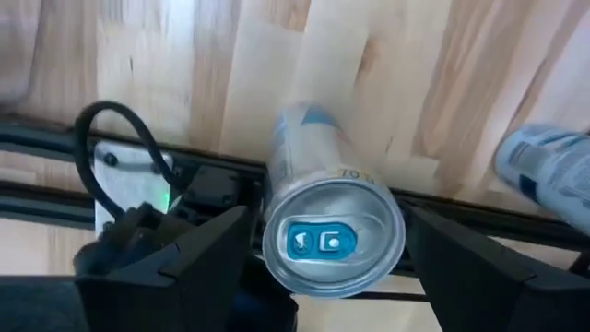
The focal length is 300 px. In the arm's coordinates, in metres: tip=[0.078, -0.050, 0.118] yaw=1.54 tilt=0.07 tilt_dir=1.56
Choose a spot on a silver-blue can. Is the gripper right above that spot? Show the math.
Silver-blue can: pixel (329, 217)
Going straight down, the gripper lands at: (324, 216)
Error right in the picture: about 0.002 m
Error up in the picture: about 0.000 m
Picture right, in the arm's axes = (cos(yaw), sin(yaw)) = (cos(1.54), sin(1.54)) = (0.031, 1.000)
Picture up, in the arm's axes = (-sin(yaw), cos(yaw)) = (-1.000, 0.031)
Move = error right * picture right + error up * picture up = 0.002 * (0.031, 1.000) + 0.000 * (-1.000, 0.031) = (0.000, 0.002) m
Target = tip + move = (0.078, -0.050) + (0.000, 0.002) = (0.078, -0.048) m
Length of the move = sqrt(0.000^2 + 0.002^2) = 0.002 m
Lined up (within 0.02 m)? 0.002 < 0.02, so yes
